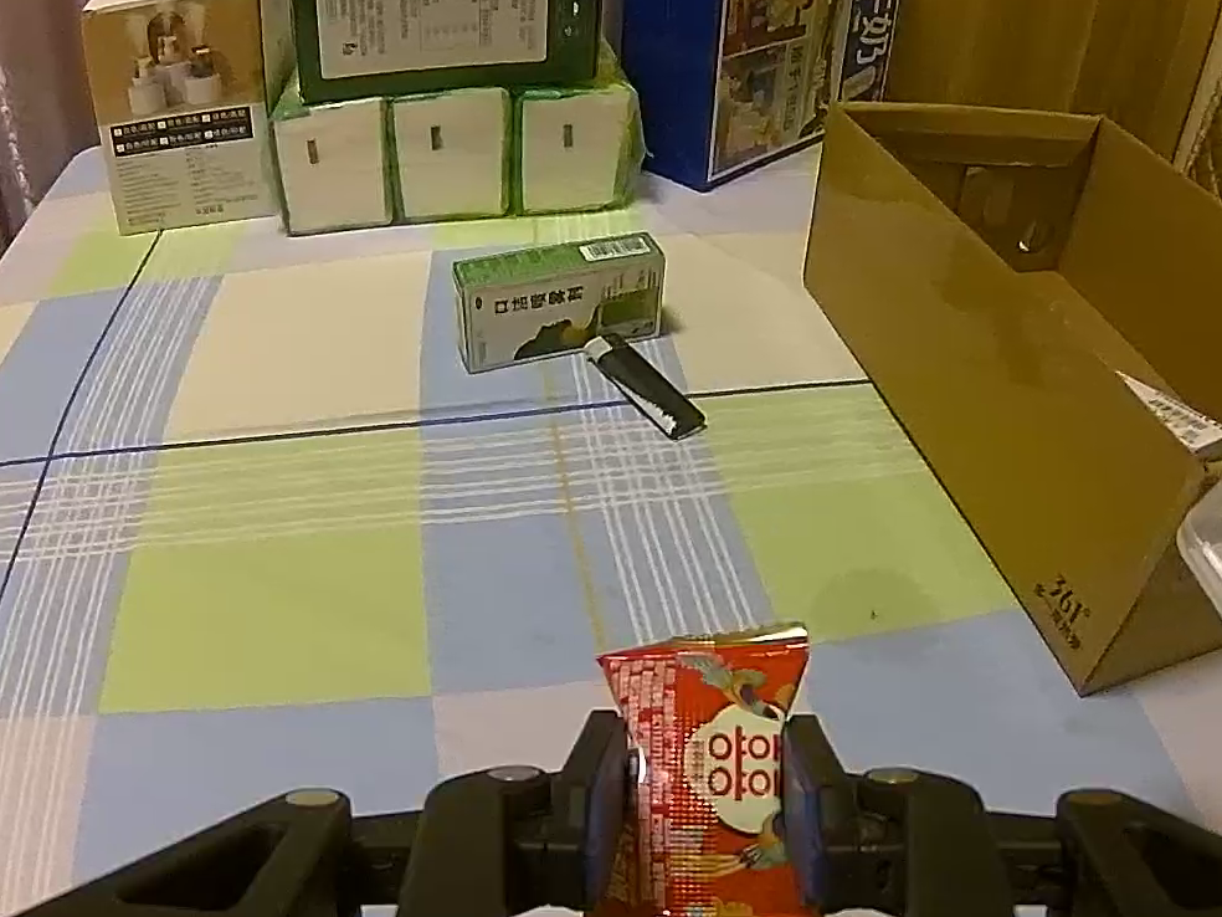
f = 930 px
(1) is the small green carton seen at (x=529, y=301) more than 9 cm across
Solution: No.
(2) To get to the cardboard box seen at (x=997, y=261), which way along the depth axis does the red snack packet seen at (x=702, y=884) move, closer to the camera or farther from it?
Solution: Farther.
(3) Relative to the photo, should the red snack packet be pushed down or up so it arrives at the small green carton seen at (x=529, y=301)?
Solution: Up.
